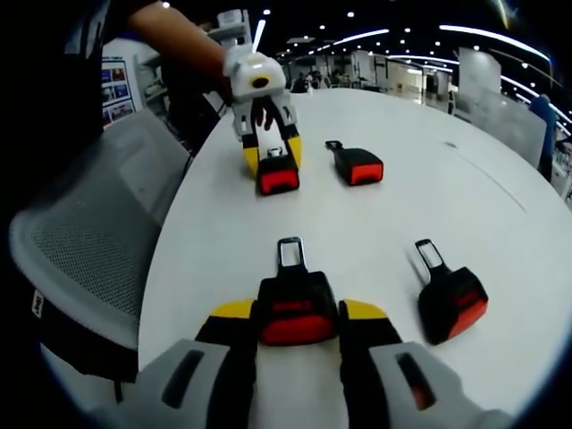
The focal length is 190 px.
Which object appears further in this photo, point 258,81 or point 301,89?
point 301,89

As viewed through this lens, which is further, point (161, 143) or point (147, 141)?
point (161, 143)

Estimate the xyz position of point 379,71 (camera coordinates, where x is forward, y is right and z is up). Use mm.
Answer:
(4109, 2714, 4658)

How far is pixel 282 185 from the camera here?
0.223 m

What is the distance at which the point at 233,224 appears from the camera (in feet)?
0.666

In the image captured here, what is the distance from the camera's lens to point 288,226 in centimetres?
19.0

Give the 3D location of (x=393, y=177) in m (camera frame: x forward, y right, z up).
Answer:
(0.231, 0.139, 0.059)

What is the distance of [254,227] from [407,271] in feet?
0.505

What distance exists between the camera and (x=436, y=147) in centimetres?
30.0

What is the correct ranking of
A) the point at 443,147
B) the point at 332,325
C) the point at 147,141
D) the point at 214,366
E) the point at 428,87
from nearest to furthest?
the point at 214,366 → the point at 332,325 → the point at 147,141 → the point at 443,147 → the point at 428,87

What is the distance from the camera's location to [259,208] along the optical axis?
21.7 centimetres

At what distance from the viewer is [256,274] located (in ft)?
0.502

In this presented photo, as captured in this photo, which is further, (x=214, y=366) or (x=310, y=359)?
(x=310, y=359)

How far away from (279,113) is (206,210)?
0.573 ft

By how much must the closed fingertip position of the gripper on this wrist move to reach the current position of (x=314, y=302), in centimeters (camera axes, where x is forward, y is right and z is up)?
(-2.0, 0.8, 1.2)

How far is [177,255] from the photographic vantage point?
179 mm

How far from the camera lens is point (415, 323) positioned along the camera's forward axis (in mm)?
100

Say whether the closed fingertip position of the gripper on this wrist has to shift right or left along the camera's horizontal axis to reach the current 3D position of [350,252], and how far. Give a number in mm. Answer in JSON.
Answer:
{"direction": "right", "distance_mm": 46}

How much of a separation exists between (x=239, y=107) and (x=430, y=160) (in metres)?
0.331

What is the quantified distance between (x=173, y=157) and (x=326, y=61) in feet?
22.095

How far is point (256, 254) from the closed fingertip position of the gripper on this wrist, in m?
0.065

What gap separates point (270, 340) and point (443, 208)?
22.7 centimetres

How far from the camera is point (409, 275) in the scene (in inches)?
5.06

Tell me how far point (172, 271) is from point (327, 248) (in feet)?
0.525

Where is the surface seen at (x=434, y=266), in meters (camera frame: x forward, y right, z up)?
(0.116, 0.113, -0.038)

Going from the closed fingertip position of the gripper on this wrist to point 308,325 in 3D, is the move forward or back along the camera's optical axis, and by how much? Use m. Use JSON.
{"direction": "back", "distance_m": 0.029}

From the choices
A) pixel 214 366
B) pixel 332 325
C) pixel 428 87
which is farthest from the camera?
pixel 428 87
